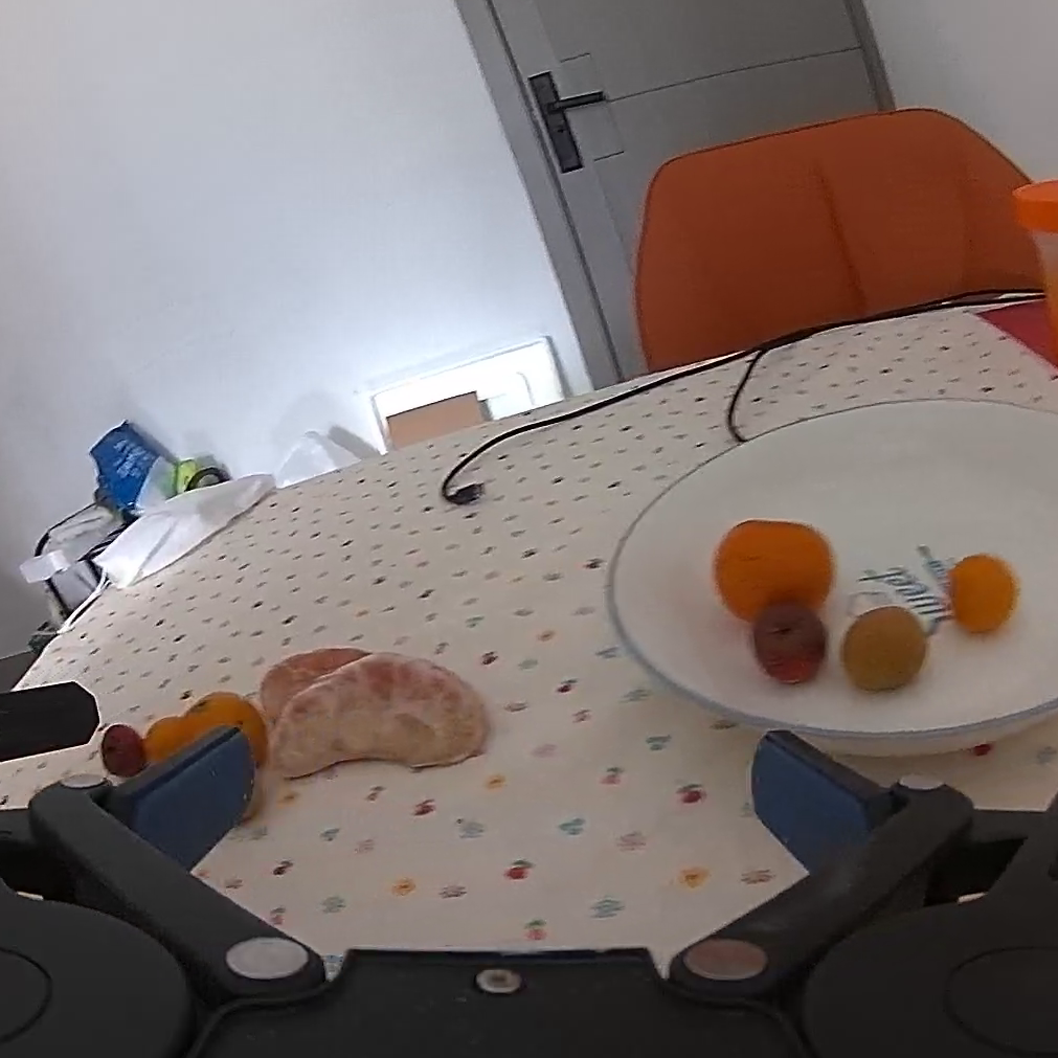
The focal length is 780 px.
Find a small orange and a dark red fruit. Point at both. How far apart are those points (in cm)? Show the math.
Small orange: pixel (765, 562), depth ≈ 25.2 cm
Dark red fruit: pixel (788, 633), depth ≈ 23.4 cm
Difference in the image plane ≈ 2.2 cm
Depth difference = 25.2 − 23.4 = 1.8 cm
Total distance = √(difference in the image plane² + depth difference²) = √(2.2² + 1.8²) = 2.8 cm
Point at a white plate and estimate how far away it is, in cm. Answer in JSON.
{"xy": [909, 487], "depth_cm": 29.9}
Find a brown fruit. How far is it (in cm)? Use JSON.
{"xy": [886, 643], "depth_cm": 21.3}
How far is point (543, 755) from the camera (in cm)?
26.4
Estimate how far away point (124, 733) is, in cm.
33.6
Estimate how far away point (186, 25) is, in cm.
149.6
